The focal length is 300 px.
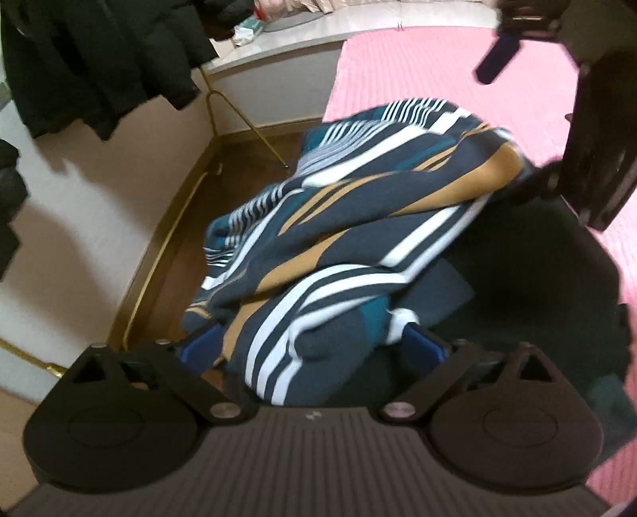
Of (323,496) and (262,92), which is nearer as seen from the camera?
(323,496)

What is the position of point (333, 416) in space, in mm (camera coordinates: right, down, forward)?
(3, 34, 62)

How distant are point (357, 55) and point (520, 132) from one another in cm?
40.6

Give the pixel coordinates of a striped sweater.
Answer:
(350, 223)

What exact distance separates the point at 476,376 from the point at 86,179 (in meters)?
0.914

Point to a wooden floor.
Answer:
(247, 167)

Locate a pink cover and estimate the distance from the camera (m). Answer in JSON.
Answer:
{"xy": [418, 68], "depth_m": 0.458}

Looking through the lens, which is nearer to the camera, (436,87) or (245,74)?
(436,87)

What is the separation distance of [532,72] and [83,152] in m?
1.129

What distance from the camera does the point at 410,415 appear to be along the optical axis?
61 millimetres

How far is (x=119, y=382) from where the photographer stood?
0.206 feet

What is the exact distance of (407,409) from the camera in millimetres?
63

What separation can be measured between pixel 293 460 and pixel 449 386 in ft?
0.153

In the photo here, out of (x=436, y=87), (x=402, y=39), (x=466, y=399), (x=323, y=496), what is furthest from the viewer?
(x=402, y=39)

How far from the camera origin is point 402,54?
0.506 m

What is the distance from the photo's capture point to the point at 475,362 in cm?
8.1

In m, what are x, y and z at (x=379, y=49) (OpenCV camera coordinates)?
(0.134, -0.496, 0.539)

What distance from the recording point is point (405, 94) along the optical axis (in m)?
0.404

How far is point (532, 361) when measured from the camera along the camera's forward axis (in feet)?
0.254

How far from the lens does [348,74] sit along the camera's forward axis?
0.479 meters
